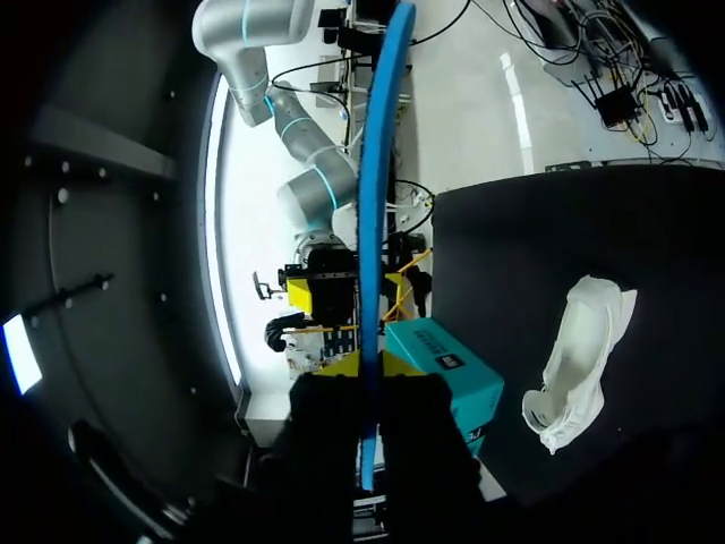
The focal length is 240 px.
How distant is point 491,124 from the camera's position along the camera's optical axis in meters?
1.251

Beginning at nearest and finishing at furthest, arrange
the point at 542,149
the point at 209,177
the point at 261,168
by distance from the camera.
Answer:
the point at 542,149 < the point at 209,177 < the point at 261,168

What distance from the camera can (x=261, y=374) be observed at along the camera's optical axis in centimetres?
319.9

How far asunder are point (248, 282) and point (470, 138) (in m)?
3.068

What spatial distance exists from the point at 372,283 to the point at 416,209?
2.702m

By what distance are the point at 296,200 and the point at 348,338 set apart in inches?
109.80

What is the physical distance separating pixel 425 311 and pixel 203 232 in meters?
2.763

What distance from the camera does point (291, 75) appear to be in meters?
2.508

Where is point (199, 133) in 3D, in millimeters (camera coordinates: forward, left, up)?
(2149, 2164, 1725)

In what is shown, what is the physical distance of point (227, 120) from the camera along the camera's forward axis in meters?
2.486

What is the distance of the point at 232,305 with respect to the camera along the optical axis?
2994 millimetres

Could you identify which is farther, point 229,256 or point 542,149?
point 229,256

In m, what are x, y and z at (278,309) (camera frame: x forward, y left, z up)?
(3.105, 1.235, -0.595)

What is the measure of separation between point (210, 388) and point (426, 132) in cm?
424.1

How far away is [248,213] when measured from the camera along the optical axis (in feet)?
9.266

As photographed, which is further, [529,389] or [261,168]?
[261,168]

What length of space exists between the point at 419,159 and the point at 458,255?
2160 millimetres

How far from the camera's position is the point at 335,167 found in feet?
1.370

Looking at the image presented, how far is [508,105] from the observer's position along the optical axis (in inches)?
41.05

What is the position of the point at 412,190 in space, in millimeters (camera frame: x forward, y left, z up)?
(2690, -535, 895)

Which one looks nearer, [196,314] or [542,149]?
[542,149]

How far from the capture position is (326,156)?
1.386 feet

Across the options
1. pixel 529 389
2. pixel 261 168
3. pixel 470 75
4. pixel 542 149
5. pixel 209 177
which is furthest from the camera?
pixel 261 168
